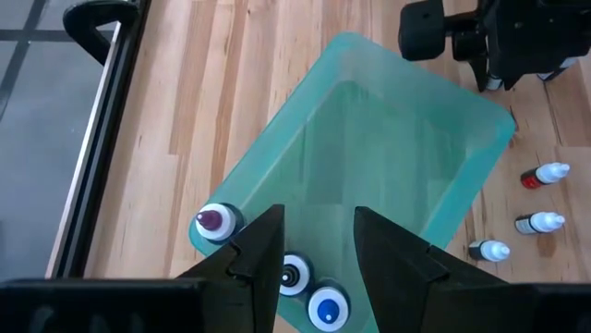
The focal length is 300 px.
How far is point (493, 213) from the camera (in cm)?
30.3
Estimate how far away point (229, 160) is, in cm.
34.6
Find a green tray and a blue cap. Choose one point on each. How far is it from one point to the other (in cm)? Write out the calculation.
Green tray: at (382, 140), depth ~ 33.7 cm
Blue cap: at (327, 308), depth ~ 20.5 cm
Gap across the image ~ 14.9 cm
Depth gap = 33.7 - 20.5 = 13.2 cm
Total distance = sqrt(gap across the image**2 + depth gap**2) = sqrt(14.9**2 + 13.2**2) = 19.9 cm
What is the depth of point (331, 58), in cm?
35.2
